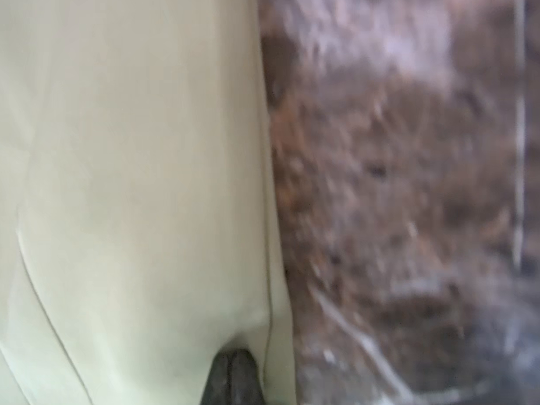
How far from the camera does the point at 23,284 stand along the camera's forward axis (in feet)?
0.372

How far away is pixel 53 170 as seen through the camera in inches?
3.61

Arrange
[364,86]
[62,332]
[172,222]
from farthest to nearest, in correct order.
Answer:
[62,332], [172,222], [364,86]

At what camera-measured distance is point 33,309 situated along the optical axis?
11.6 cm

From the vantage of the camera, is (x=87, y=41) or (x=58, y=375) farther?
(x=58, y=375)

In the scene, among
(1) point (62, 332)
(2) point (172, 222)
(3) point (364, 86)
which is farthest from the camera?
(1) point (62, 332)

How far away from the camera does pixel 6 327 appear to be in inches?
5.10

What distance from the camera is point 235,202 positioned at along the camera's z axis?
0.083 m

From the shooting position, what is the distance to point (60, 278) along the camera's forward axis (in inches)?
4.12

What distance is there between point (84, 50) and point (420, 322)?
11.3cm

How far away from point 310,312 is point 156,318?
5.6 cm

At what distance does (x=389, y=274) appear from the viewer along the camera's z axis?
76mm

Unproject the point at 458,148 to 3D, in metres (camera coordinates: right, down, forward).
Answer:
(0.038, -0.010, 0.066)

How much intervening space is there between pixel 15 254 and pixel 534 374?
0.167 meters

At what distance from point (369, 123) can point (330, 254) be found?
0.104ft

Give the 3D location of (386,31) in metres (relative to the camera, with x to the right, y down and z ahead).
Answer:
(0.024, -0.033, 0.065)

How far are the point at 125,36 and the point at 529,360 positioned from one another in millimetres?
121

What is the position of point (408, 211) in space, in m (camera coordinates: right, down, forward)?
(0.031, 0.002, 0.071)

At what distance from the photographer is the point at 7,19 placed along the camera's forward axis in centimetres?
8.4

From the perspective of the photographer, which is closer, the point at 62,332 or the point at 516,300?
the point at 516,300

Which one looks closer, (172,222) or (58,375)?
(172,222)

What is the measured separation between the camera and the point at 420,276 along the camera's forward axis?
0.074m

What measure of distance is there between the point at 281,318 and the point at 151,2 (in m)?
0.089
